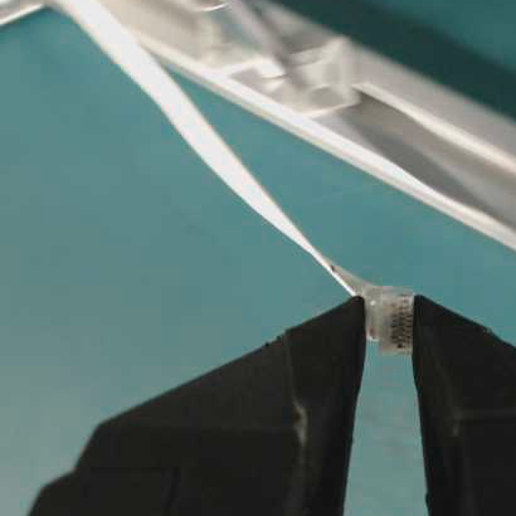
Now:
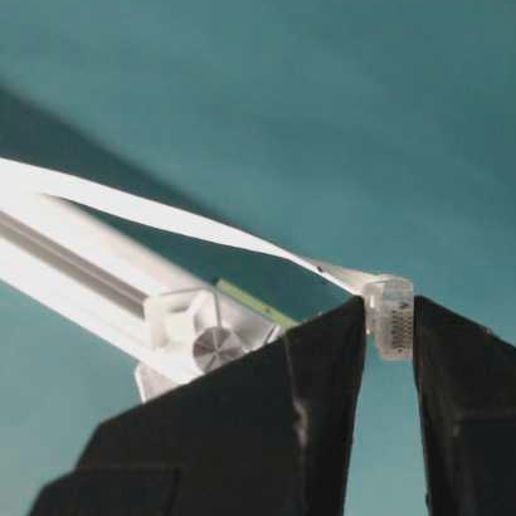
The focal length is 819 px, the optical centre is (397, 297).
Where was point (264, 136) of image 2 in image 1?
out of view
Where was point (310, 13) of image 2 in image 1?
out of view
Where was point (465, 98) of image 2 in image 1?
out of view
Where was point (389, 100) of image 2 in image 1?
out of view
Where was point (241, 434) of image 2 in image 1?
on the gripper
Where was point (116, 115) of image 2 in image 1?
out of view
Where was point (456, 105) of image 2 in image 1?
out of view
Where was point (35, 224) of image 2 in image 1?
out of view
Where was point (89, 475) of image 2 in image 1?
on the gripper
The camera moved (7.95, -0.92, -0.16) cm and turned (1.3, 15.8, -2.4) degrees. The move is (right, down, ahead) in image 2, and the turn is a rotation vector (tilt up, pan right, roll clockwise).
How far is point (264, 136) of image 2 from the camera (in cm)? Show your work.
In image 1: out of view, so can't triangulate
Estimated depth ~ 27.9 cm
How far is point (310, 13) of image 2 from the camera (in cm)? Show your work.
In image 1: out of view, so can't triangulate
Estimated depth ~ 28.5 cm
